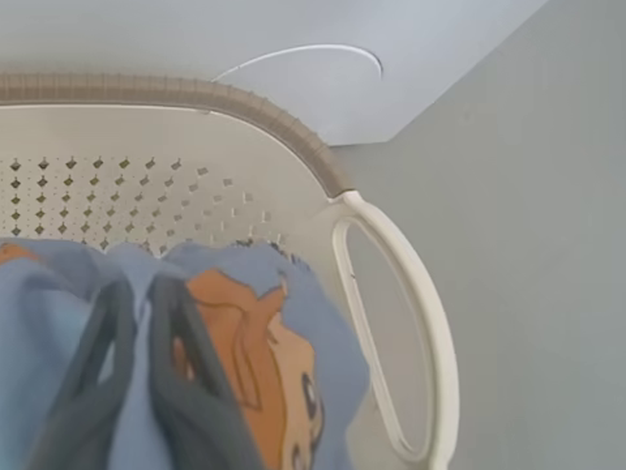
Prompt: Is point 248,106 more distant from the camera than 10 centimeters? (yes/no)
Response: yes

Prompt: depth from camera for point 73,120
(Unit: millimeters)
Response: about 243 millimeters

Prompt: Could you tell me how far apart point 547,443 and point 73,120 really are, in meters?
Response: about 0.327 meters

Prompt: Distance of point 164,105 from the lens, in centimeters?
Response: about 25.0 centimeters

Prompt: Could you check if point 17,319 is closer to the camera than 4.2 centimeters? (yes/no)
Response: no

